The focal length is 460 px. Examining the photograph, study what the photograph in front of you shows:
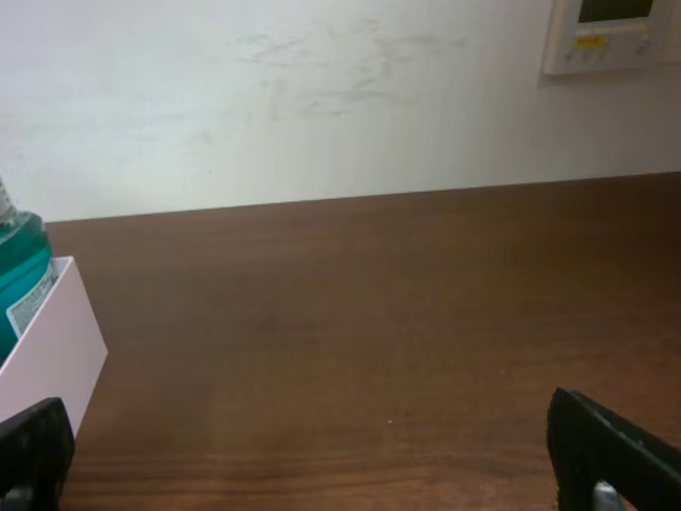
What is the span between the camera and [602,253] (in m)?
0.488

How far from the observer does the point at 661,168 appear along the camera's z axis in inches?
26.34

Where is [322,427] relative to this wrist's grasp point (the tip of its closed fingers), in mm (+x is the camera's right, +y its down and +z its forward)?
(-2, 77, 205)

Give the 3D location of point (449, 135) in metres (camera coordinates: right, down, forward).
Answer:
(0.137, -0.154, 0.607)

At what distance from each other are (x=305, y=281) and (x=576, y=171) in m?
0.429

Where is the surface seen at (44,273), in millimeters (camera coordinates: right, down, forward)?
(-202, 12, 294)

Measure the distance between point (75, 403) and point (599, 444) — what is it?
31.7 centimetres

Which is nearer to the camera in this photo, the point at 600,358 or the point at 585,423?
the point at 585,423

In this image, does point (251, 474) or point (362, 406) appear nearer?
point (251, 474)

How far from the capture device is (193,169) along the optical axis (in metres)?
0.586

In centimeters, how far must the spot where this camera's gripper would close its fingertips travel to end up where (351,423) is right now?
22.1

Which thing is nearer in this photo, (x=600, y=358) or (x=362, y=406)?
(x=362, y=406)

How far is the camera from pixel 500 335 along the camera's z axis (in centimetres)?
37.9

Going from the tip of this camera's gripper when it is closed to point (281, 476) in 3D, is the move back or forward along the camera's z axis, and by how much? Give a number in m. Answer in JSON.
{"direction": "forward", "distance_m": 0.174}

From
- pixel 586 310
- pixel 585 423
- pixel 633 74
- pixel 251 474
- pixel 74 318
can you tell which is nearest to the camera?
pixel 585 423

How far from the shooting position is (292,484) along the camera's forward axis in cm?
26.4

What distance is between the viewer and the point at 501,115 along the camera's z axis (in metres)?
0.602

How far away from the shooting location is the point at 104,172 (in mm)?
573

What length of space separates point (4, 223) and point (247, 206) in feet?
1.165

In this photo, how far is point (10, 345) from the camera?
0.923ft

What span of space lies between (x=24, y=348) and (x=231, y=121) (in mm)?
394

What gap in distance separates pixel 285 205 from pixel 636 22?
18.04 inches

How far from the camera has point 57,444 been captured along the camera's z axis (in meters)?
0.078

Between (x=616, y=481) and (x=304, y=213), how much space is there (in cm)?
52.9

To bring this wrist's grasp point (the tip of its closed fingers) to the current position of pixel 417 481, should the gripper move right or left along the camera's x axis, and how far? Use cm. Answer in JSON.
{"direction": "right", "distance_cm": 5.4}

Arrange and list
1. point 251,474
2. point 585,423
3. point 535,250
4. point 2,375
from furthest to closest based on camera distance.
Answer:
point 535,250
point 251,474
point 2,375
point 585,423

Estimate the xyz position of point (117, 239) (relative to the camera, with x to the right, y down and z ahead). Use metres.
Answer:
(-0.274, -0.020, 0.537)
